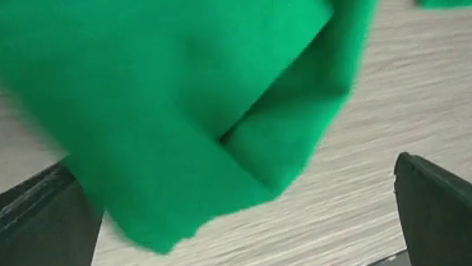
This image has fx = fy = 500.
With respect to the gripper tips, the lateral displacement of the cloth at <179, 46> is 2.3 cm left.
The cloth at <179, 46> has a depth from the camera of 16.3 cm.
